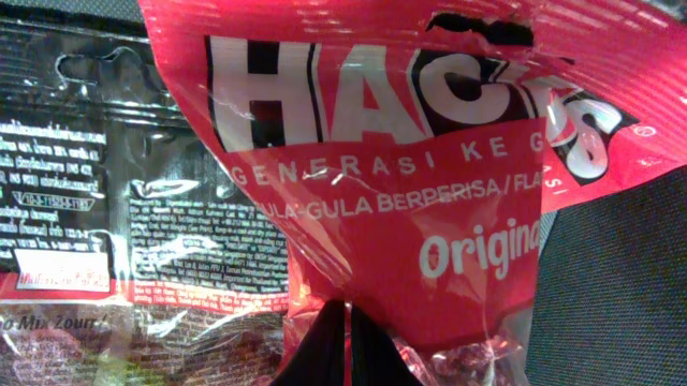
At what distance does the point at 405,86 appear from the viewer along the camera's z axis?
0.302 feet

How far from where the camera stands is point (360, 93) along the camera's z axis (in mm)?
91

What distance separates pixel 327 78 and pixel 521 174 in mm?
58

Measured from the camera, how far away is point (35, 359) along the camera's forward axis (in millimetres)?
99

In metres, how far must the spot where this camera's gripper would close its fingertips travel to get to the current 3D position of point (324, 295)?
0.007

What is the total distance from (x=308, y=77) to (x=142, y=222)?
61 millimetres

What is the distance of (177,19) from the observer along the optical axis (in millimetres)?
80

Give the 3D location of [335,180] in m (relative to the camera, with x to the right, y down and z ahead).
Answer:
(-0.003, -0.003, 0.091)

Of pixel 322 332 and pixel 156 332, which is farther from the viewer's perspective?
pixel 156 332

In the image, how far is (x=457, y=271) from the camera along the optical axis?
9.2 cm

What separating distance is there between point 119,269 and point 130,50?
60 millimetres

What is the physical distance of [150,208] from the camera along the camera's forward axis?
9.6 cm

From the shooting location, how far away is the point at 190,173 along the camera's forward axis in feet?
0.311

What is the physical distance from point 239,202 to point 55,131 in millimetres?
48

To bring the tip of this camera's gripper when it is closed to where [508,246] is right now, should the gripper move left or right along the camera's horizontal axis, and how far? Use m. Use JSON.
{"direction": "right", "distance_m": 0.046}

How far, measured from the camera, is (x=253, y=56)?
8.6cm

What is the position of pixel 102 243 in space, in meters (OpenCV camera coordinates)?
(-0.068, 0.014, 0.096)

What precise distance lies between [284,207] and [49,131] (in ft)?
0.200

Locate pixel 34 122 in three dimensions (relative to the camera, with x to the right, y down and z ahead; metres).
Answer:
(-0.076, -0.017, 0.084)

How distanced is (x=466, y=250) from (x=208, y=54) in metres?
0.083

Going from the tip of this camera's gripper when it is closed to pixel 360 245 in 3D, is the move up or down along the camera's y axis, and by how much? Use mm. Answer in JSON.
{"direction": "up", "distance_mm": 20}

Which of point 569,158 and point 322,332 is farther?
point 569,158

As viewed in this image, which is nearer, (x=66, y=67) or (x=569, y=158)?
(x=66, y=67)

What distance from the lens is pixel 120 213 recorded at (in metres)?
0.095

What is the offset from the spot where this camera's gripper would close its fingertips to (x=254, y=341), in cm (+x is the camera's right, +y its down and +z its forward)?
(-2.7, 1.2, 1.1)
